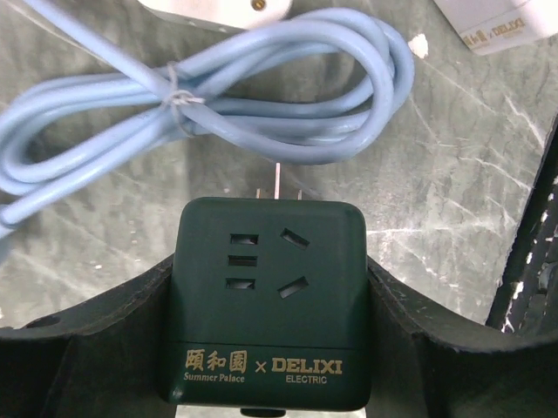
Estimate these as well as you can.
the spot at [9, 33] depth (from camera): 0.16 meters.
depth at the spot at [114, 183]: 0.18 meters.
the spot at [184, 86] distance to camera: 0.14 meters.
